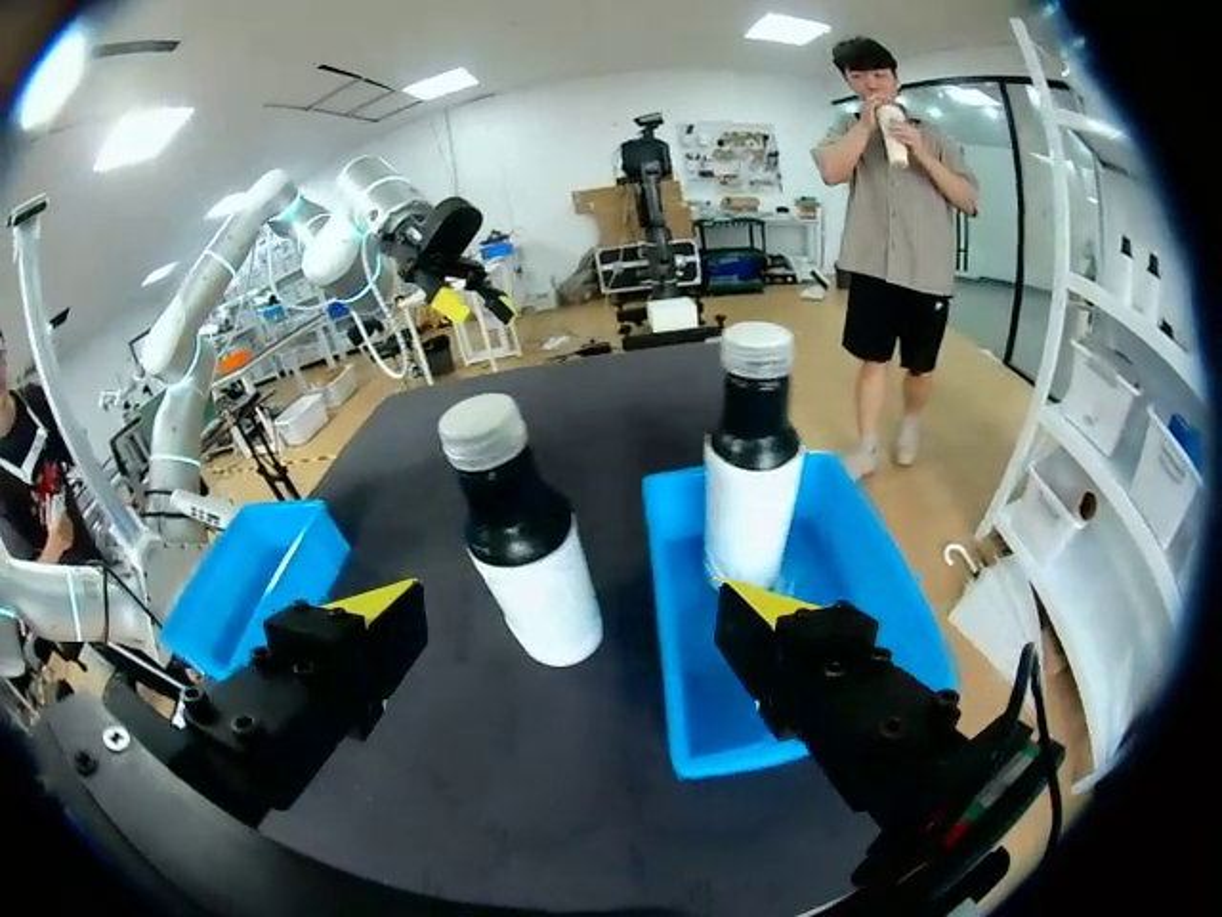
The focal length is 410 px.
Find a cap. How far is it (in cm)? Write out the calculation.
Pixel: (482, 430)
Endpoints: (442, 449), (520, 416)
Size in the image = sqrt((520 - 442)^2 + (449 - 416)^2) = 85 px
Real size ≈ 3.9 cm
Depth = focal length * real size / size in the image = 410 * 3.9 / 85 = 18.8 cm
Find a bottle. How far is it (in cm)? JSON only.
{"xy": [524, 545], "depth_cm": 20.0}
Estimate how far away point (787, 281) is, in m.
3.659
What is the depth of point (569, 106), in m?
3.028
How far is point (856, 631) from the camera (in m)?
0.062
